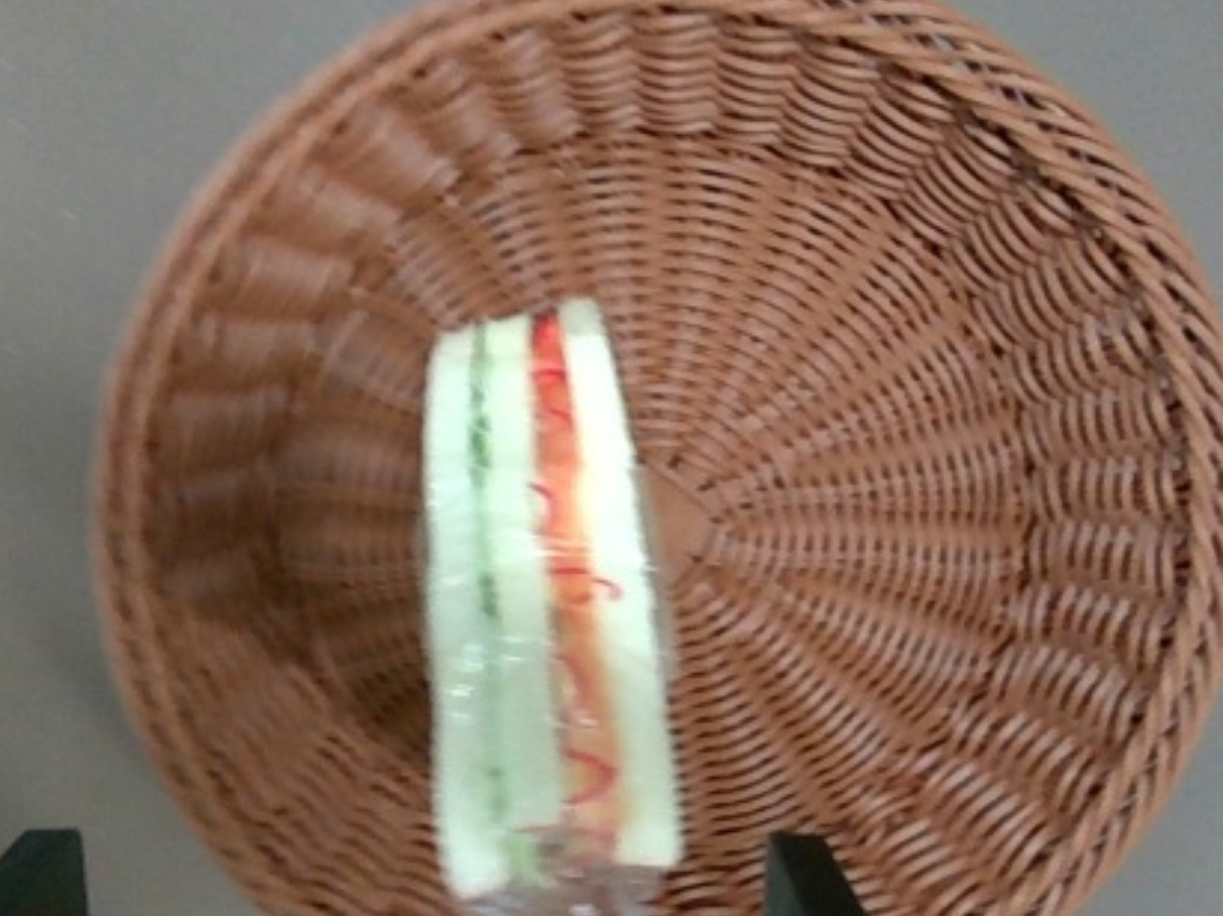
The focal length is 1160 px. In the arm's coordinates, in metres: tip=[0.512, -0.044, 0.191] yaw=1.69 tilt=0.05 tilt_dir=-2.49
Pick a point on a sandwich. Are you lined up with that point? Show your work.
Sandwich: at (551, 620)
Going straight down, the gripper lands at: (472, 677)
Error right in the image ~ 0.017 m
Error up in the image ~ 0.011 m
Image right, in the arm's axes = (cos(yaw), sin(yaw)) = (cos(1.69), sin(1.69)) = (-0.119, 0.993)
Image up, in the arm's axes = (-sin(yaw), cos(yaw)) = (-0.993, -0.119)
Move = error right * image right + error up * image up = 0.017 * (-0.119, 0.993) + 0.011 * (-0.993, -0.119) = (-0.013, 0.016) m
New position = tip + move = (0.512, -0.044) + (-0.013, 0.016) = (0.499, -0.028) m
Distance to move = sqrt((-0.013)**2 + 0.016**2) = 0.021 m
Lined up (within 0.02 m)? 0.021 >= 0.02, so no
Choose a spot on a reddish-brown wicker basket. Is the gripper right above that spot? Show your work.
Reddish-brown wicker basket: at (962, 352)
Going straight down, the gripper lands at: (472, 677)
Error right in the image ~ 0.134 m
Error up in the image ~ 0.068 m
Image right, in the arm's axes = (cos(yaw), sin(yaw)) = (cos(1.69), sin(1.69)) = (-0.119, 0.993)
Image up, in the arm's axes = (-sin(yaw), cos(yaw)) = (-0.993, -0.119)
Move = error right * image right + error up * image up = 0.134 * (-0.119, 0.993) + 0.068 * (-0.993, -0.119) = (-0.083, 0.125) m
New position = tip + move = (0.512, -0.044) + (-0.083, 0.125) = (0.429, 0.081) m
Distance to move = sqrt((-0.083)**2 + 0.125**2) = 0.150 m
Lined up (within 0.02 m)? 0.150 >= 0.02, so no
